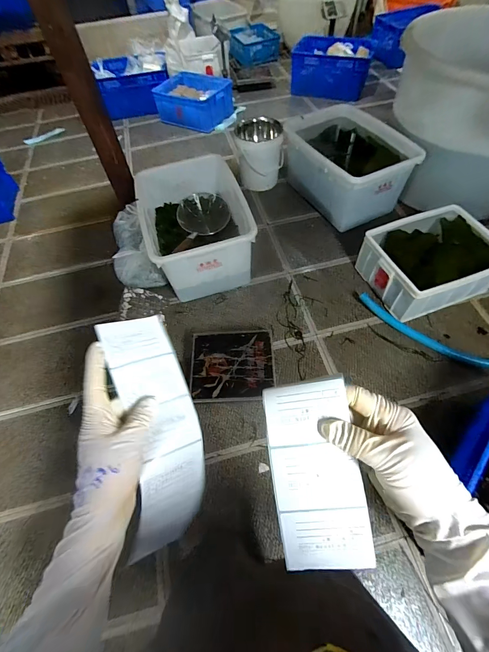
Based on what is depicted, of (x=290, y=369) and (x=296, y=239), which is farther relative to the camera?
(x=296, y=239)

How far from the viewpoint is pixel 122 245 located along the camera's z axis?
1.692 metres

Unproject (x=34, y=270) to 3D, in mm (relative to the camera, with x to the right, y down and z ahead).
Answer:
(-1228, -325, 1780)

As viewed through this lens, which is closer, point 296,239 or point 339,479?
point 339,479

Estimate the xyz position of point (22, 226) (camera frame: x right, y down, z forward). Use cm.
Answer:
(-145.4, -65.4, 199.7)

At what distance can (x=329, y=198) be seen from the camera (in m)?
1.731

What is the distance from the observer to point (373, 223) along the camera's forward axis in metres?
1.771

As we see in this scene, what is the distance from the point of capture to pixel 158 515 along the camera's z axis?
338 mm

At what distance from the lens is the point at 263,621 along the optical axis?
31.1cm

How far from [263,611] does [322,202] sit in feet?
5.951

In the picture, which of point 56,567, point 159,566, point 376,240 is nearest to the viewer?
point 56,567

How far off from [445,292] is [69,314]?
6.074 ft

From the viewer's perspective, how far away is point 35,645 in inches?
8.65

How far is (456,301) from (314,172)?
960 mm

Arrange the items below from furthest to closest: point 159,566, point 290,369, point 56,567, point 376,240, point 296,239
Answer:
point 296,239 → point 376,240 → point 290,369 → point 159,566 → point 56,567

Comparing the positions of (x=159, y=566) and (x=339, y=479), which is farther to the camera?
(x=159, y=566)

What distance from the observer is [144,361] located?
1.102 feet

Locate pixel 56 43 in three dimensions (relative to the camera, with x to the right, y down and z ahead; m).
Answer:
(-0.744, -1.115, 1.205)

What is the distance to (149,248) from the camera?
1.335 m

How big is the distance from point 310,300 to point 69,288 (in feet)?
4.347

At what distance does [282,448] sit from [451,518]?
0.417 feet

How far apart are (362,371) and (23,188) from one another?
241.5 cm

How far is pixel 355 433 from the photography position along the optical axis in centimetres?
24.2
